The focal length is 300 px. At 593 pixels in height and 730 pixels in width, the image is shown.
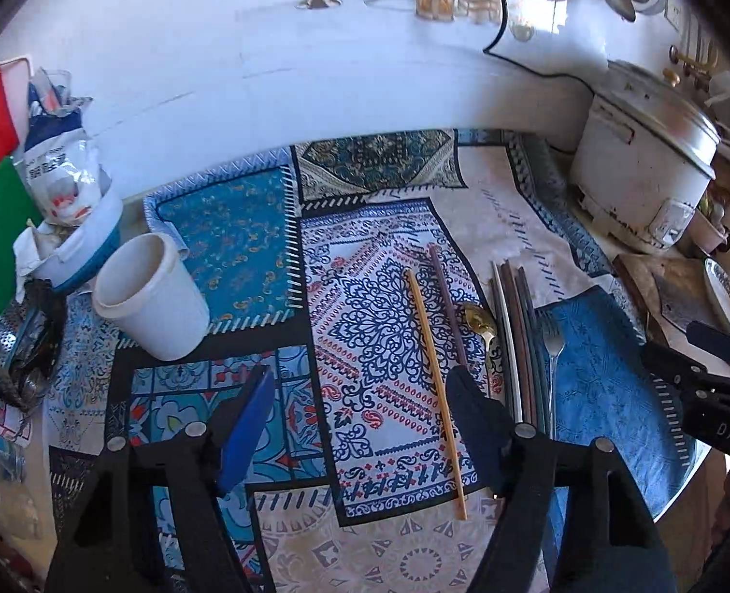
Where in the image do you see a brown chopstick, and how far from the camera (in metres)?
(448, 306), 0.273 metres

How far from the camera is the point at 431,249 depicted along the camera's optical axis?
31.4 centimetres

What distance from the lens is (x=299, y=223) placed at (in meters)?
0.353

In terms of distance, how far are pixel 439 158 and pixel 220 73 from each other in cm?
33.9

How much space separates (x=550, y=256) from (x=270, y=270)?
33.3 centimetres

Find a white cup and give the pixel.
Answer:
(150,297)

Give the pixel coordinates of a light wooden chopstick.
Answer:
(440, 393)

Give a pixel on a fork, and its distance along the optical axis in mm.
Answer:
(554, 349), 246 mm

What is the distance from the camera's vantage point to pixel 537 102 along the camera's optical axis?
35.0 cm

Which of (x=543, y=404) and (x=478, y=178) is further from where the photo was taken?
(x=478, y=178)

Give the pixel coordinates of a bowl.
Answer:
(97, 239)

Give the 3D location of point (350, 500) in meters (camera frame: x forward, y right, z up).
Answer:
(0.179, -0.009, -0.148)

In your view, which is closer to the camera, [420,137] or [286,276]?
[286,276]

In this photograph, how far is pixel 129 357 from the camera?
238 mm

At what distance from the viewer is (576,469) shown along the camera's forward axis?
0.186ft

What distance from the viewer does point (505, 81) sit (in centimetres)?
32.4

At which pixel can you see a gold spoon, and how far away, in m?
[479, 319], 0.267 m

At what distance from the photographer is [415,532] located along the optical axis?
162mm

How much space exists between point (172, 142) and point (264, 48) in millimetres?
183

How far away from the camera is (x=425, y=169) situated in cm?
41.7

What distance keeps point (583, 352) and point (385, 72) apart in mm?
407

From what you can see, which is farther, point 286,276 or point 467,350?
point 286,276

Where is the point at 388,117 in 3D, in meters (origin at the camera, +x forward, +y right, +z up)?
(0.361, 0.034, 0.250)
